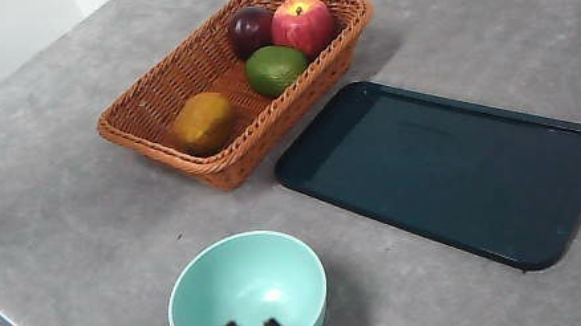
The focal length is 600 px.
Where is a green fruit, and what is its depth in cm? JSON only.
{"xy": [275, 70], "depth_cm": 63.0}
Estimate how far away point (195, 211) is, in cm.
59.3
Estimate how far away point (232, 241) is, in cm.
47.3
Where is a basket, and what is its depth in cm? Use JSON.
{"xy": [139, 115], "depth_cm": 66.9}
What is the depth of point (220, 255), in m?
0.472
